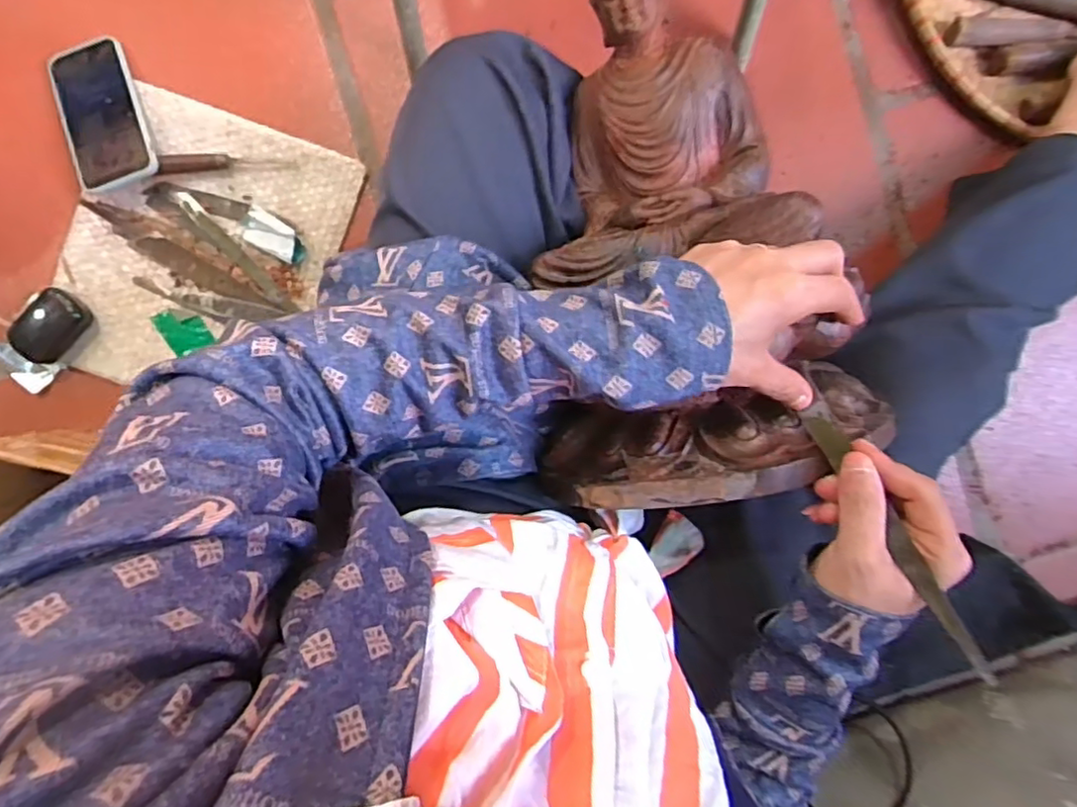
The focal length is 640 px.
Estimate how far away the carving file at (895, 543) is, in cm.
34.3
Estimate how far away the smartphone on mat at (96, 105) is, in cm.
65.3
